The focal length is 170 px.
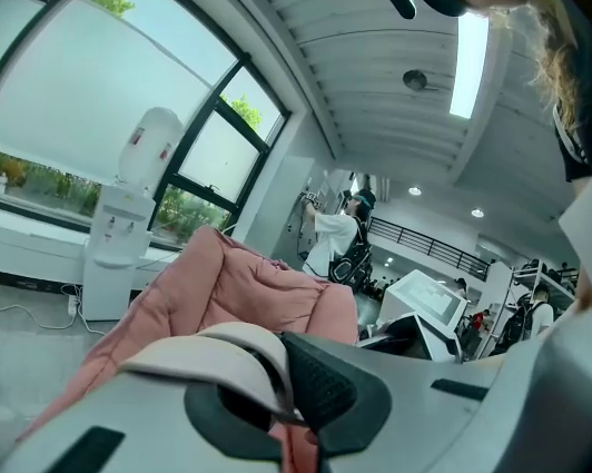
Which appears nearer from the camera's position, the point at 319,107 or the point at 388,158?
the point at 319,107

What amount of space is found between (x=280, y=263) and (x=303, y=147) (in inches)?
82.82

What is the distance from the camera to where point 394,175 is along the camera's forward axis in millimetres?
2590

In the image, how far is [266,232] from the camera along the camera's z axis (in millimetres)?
1799

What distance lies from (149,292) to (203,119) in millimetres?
1694

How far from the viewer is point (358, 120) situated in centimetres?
221.9

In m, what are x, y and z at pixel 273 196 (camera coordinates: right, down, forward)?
(-0.254, -0.459, 1.892)

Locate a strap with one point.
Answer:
(220, 348)

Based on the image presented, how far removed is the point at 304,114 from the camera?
2.067 meters

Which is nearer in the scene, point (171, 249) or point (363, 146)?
point (171, 249)

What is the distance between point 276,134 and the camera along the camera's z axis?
2.134 meters

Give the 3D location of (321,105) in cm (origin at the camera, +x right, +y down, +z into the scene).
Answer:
(37.5, -183.4, 206.9)

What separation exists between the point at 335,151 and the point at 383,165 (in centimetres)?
86.5

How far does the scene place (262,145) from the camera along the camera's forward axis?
2021 mm

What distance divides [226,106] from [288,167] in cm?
94.7

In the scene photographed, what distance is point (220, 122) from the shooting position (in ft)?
4.909

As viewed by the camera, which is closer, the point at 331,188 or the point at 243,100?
the point at 243,100

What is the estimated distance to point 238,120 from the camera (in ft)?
5.343
